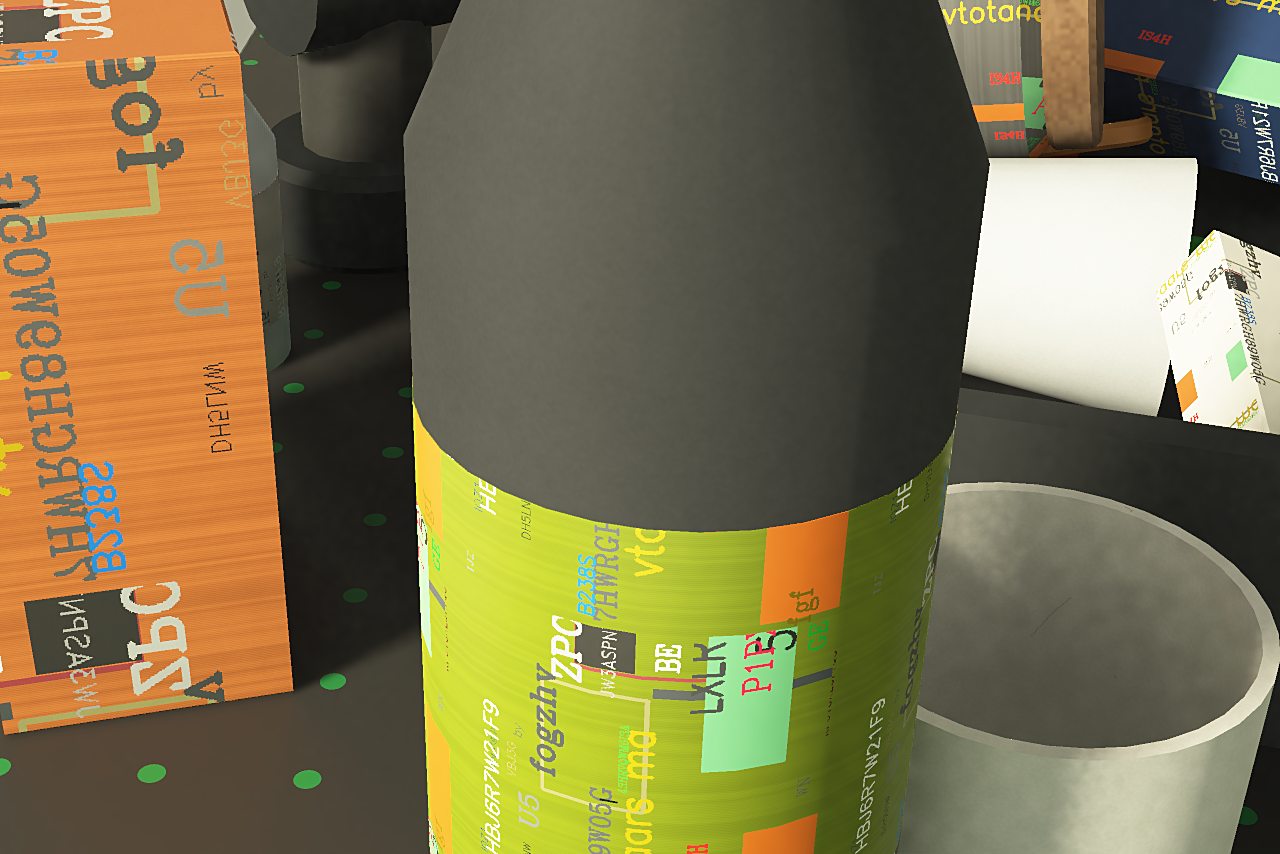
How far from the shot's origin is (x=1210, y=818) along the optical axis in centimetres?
32.5

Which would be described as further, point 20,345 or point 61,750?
point 61,750

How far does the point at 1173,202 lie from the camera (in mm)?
506

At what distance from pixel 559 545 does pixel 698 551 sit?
1.8cm

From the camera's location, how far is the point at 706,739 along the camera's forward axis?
0.810ft

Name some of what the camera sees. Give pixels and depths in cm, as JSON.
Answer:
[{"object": "mug", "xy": [1083, 669], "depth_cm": 39.2}]

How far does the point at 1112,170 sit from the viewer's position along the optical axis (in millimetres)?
520

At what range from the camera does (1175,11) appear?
1.926 feet

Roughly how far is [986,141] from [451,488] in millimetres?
331

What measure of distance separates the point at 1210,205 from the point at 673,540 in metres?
0.508

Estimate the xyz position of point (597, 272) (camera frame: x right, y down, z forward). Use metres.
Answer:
(-0.005, -0.018, 0.214)

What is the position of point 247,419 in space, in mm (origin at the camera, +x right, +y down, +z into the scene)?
(-83, -2, 395)

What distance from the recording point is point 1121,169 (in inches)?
20.49

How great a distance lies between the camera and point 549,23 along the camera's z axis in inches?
8.41

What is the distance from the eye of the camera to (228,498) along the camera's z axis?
40.4cm

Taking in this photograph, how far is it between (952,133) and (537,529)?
7.1 centimetres

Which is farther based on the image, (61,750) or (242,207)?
(61,750)

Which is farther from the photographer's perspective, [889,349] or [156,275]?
[156,275]
